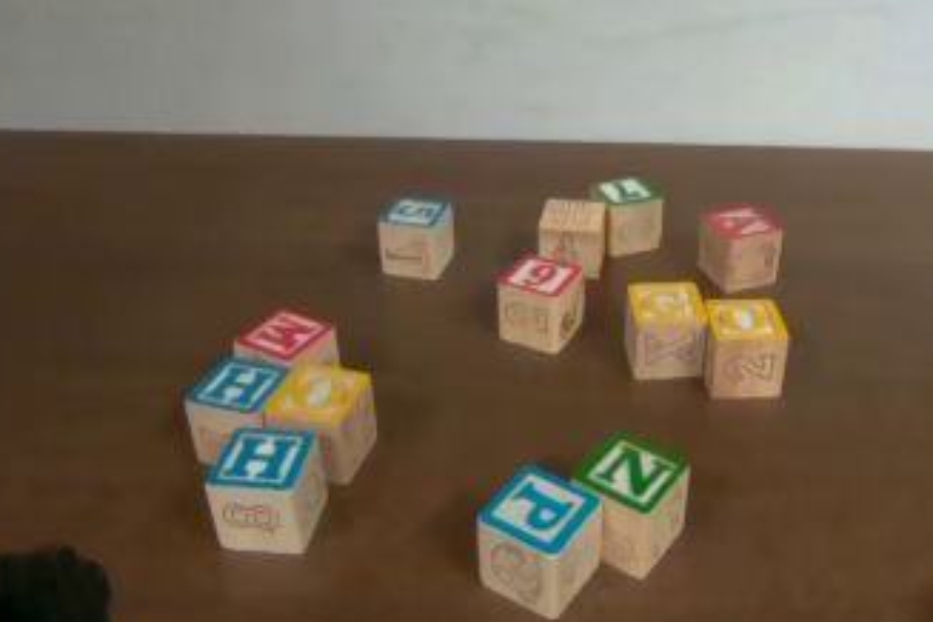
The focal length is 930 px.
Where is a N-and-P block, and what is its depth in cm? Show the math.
Pixel: (631, 472)
Endpoints: (602, 555), (657, 445)
Size in the image = sqrt((657 - 602)^2 + (555 - 445)^2) = 123 px
Real size ≈ 4.0 cm
Distance from the camera = focal length * real size / size in the image = 930 * 4.0 / 123 = 30.2 cm
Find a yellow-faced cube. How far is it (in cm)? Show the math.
Pixel: (663, 326)
Endpoints: (666, 283), (666, 378)
Size in the image = 378 - 283 = 95 px
Real size ≈ 4.0 cm
Distance from the camera = focal length * real size / size in the image = 930 * 4.0 / 95 = 39.2 cm
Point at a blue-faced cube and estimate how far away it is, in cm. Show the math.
Pixel: (543, 517)
Endpoints: (508, 597), (568, 484)
Size in the image = sqrt((568 - 508)^2 + (597 - 484)^2) = 128 px
Real size ≈ 4.1 cm
Distance from the camera = focal length * real size / size in the image = 930 * 4.1 / 128 = 29.8 cm
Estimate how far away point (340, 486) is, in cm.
34.5
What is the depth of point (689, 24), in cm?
58.3
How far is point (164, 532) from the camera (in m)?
0.324
